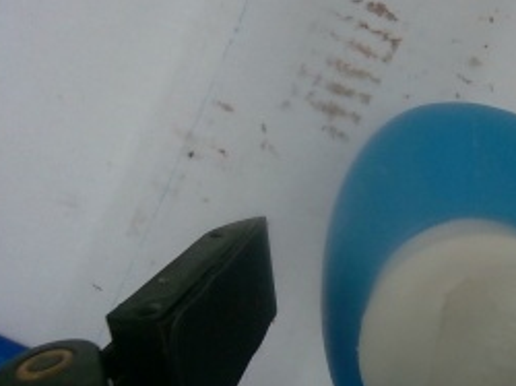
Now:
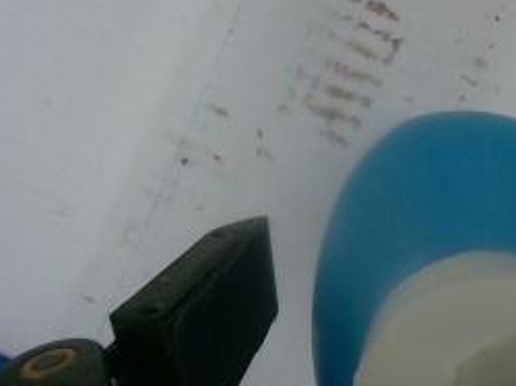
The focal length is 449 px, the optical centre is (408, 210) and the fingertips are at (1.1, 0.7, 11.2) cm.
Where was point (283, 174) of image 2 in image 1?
[287, 167]
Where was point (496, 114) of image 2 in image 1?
[487, 106]
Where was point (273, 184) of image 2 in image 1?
[277, 177]
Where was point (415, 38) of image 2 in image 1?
[413, 38]
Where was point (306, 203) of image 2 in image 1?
[308, 196]
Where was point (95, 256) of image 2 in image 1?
[104, 246]
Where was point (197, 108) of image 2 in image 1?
[203, 104]
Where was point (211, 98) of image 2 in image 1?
[217, 94]
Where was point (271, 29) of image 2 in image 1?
[275, 29]
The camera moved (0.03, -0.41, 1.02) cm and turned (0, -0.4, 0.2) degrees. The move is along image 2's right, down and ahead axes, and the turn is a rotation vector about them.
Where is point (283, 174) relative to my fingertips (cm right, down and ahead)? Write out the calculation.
Same point in image 1: (287, 167)
Lens distortion: small
Without the rotation = (287, 167) rotated by (0, 0.4, -0.2) degrees = (290, 167)
Disparity in x = 290 - 283 = 7 px, too small to triangulate
Estimated depth ≈ 23.1 cm
Right of the camera = (x - centre x) · depth / focal length = (283 - 408) · 23.1 / 449 = -6.4 cm
Down from the camera = (y - centre y) · depth / focal length = (174 - 210) · 23.1 / 449 = -1.9 cm
From the fingertips = (right, down, depth) - fingertips = (-6.4, -1.9, 23.1) - (1.1, 0.7, 11.2) = (-7.5, -2.6, 11.9) cm
Is that point where the fingertips would close? no
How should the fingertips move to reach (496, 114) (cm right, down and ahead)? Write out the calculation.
Same point in image 1: (487, 106)
Lens distortion: small
Without the rotation = (487, 106) rotated by (0, 0.4, -0.2) degrees = (490, 106)
Disparity in y = 106 - 114 = -8 px, too small to triangulate
Estimated depth ≈ 20.6 cm
Right of the camera = (x - centre x) · depth / focal length = (496 - 408) · 20.6 / 449 = 4.0 cm
Down from the camera = (y - centre y) · depth / focal length = (114 - 210) · 20.6 / 449 = -4.4 cm
From the fingertips = (right, down, depth) - fingertips = (4.0, -4.4, 20.6) - (1.1, 0.7, 11.2) = (2.9, -5.1, 9.4) cm
Is that point where the fingertips would close? no
